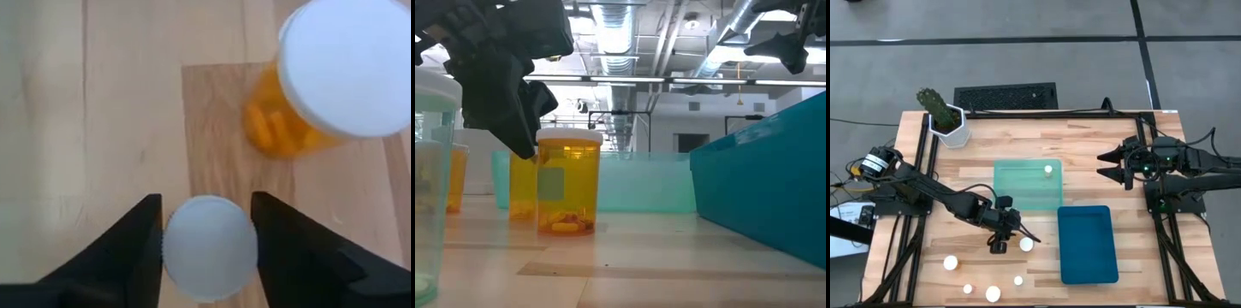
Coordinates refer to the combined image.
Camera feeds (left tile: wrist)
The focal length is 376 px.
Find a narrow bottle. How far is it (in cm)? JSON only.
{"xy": [208, 247], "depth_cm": 9.3}
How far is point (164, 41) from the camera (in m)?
0.174
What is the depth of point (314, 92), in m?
0.102
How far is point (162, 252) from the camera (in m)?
0.094
